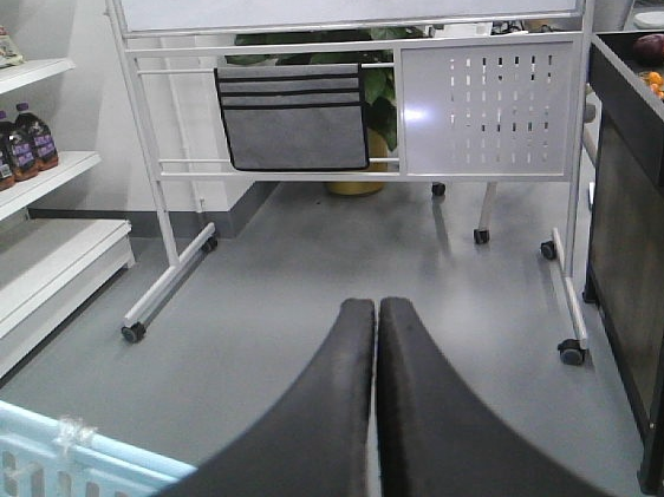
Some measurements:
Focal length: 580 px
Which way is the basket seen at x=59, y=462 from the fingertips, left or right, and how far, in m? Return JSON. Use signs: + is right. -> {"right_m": -0.18}
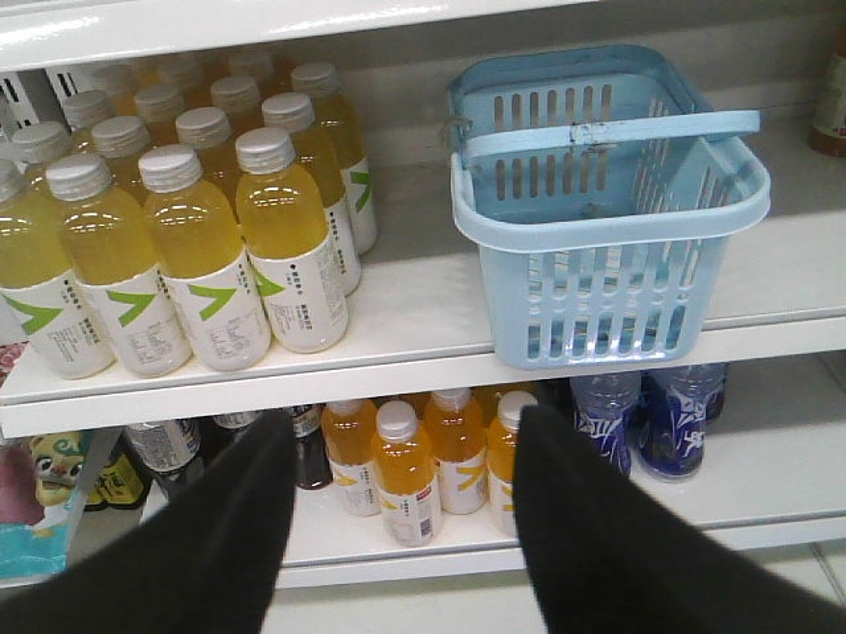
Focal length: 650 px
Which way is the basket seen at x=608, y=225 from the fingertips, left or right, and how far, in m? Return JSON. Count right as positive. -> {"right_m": 0.13}
